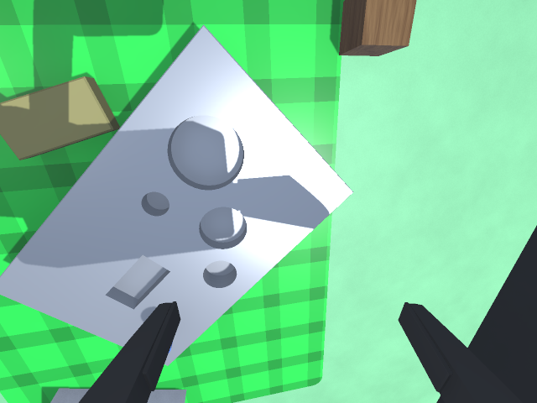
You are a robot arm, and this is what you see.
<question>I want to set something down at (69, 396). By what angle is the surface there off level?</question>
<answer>~90°</answer>
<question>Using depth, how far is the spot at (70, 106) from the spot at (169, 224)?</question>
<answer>~7.7 cm</answer>
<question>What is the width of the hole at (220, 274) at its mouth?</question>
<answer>~2.2 cm</answer>
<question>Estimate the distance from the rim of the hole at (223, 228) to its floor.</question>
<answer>~0.8 cm</answer>
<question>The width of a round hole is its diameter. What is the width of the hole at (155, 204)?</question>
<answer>~1.5 cm</answer>
